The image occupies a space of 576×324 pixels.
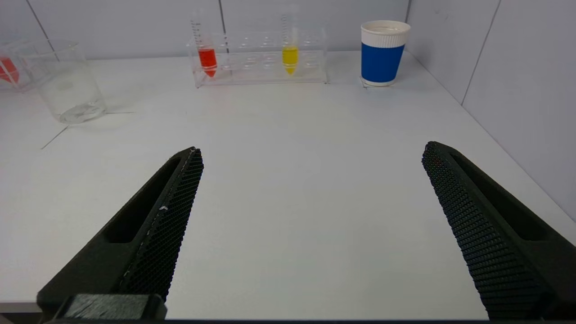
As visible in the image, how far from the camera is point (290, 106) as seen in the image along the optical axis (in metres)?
0.457

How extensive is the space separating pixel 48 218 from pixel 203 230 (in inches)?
6.42

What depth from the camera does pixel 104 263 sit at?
7.0cm

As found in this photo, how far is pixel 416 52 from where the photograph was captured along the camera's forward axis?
602mm

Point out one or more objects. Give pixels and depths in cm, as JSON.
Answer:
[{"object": "blue-and-white cup", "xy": [382, 51], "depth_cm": 46.1}]

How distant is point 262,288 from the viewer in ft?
0.745

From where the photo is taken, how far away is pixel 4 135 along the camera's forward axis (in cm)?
42.2

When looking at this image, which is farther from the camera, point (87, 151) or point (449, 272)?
point (87, 151)

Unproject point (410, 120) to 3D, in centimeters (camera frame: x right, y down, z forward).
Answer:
(17.0, -6.4, 41.4)

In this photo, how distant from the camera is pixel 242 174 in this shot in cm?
33.4

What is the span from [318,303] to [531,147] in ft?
0.936

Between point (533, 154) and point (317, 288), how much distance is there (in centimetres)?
27.6

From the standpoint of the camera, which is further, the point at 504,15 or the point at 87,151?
the point at 87,151

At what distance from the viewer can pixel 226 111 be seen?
0.451 meters

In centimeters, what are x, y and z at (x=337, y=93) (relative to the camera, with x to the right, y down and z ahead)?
(7.8, -12.1, 48.9)

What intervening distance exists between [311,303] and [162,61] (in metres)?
0.620

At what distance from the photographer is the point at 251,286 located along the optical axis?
229mm

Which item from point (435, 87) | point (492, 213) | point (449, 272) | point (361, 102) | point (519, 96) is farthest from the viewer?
point (435, 87)
